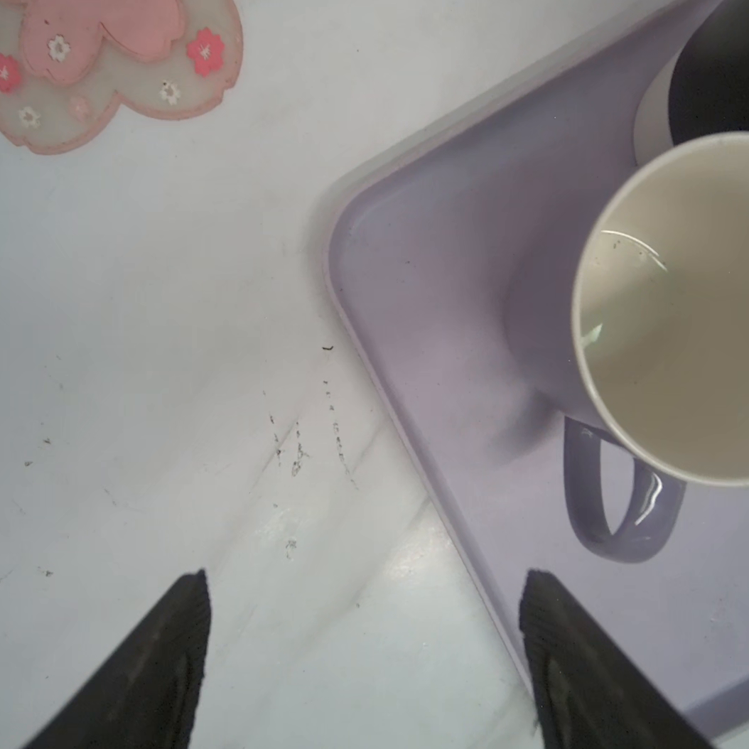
Sideways and up-down adjustment to point the claw at the pink flower coaster near column 92, row 3 in inches? Return JSON. Count left and down as positive. -> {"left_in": 4.8, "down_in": -4.5}
From the tips of the fingers, how far forward along the approach axis is the pink flower coaster near column 92, row 3 in inches? Return JSON. -> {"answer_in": 7.5}
